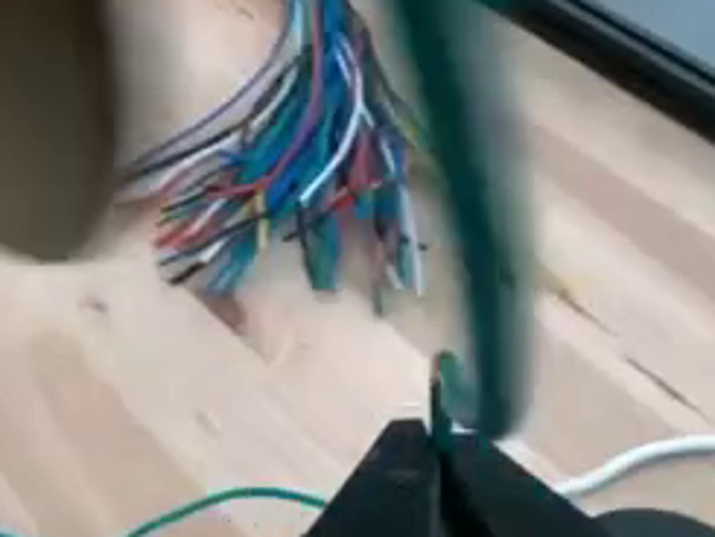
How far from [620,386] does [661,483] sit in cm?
3.8

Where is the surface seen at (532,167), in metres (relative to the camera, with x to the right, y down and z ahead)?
(0.072, -0.041, 0.393)

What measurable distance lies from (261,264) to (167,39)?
150 millimetres

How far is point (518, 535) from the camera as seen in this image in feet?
0.252

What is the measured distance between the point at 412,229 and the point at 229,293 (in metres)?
0.071

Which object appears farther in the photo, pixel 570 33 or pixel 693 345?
pixel 570 33

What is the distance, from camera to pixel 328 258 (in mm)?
343

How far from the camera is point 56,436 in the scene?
28.7cm

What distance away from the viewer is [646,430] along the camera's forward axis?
305mm

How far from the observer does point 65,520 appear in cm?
26.8

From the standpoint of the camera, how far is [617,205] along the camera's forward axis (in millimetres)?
381

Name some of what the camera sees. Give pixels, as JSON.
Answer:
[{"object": "teal-green wire", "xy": [485, 243]}]

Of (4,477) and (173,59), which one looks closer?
(4,477)

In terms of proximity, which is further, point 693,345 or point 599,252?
point 599,252

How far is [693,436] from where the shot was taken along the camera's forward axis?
0.989ft

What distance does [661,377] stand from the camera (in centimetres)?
32.1

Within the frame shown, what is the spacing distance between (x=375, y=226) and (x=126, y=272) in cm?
9.1

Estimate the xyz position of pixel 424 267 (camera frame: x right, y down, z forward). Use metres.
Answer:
(0.024, 0.000, 0.345)
